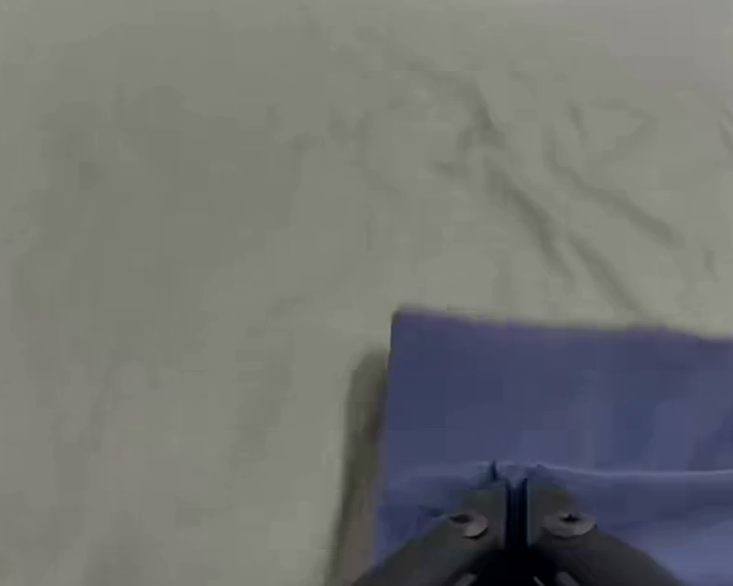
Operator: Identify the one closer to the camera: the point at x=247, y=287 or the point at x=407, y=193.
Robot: the point at x=247, y=287
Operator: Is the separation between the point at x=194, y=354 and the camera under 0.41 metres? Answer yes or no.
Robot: yes
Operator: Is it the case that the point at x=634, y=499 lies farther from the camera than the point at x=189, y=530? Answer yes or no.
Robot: no
